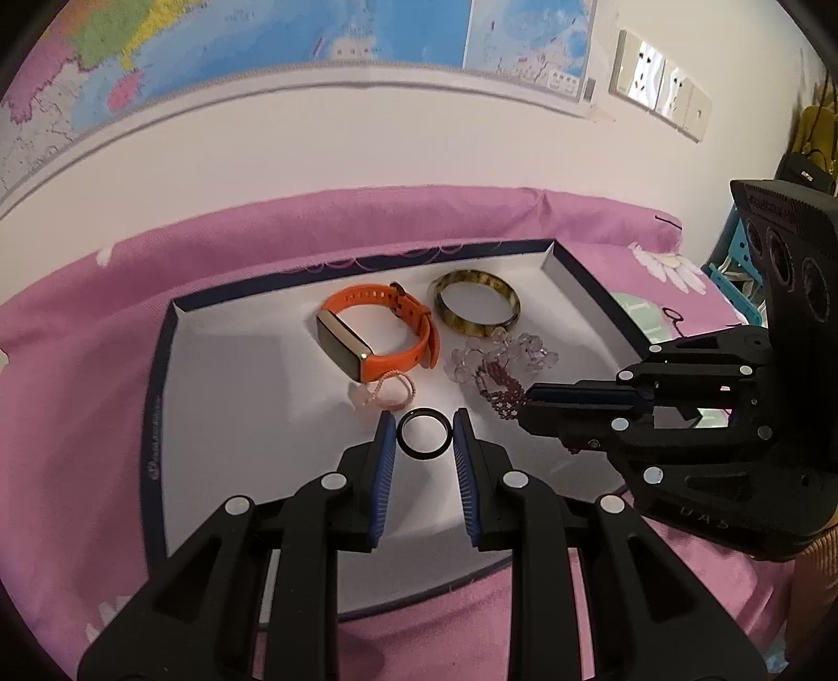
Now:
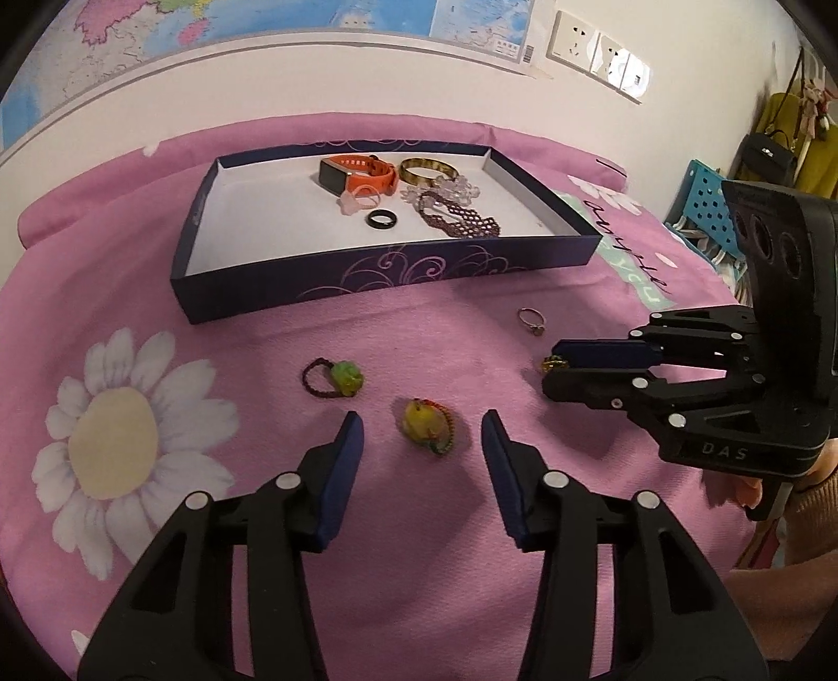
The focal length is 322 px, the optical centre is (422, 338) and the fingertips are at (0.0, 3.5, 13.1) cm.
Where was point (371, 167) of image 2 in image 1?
[394, 303]
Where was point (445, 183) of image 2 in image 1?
[509, 344]
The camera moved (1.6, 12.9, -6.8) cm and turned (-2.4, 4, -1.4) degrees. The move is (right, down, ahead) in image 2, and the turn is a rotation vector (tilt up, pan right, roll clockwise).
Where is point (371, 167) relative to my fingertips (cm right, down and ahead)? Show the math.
In image 1: (394, 303)
Lens distortion: too large to triangulate
Depth ≈ 27.0 cm
Right of the camera ≈ -4.8 cm
Down from the camera ≈ -16.0 cm
Offset = (right, down, depth) − fingertips = (-4.8, -16.0, 27.0) − (0.0, 3.5, 13.1) = (-4.8, -19.5, 13.9) cm
Between the fingers? no
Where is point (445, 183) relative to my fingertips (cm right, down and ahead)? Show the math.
In image 1: (509, 344)
Lens distortion: too large to triangulate
Depth ≈ 25.4 cm
Right of the camera ≈ 2.0 cm
Down from the camera ≈ -13.3 cm
Offset = (right, down, depth) − fingertips = (2.0, -13.3, 25.4) − (0.0, 3.5, 13.1) = (2.0, -16.8, 12.3) cm
Between the fingers? no
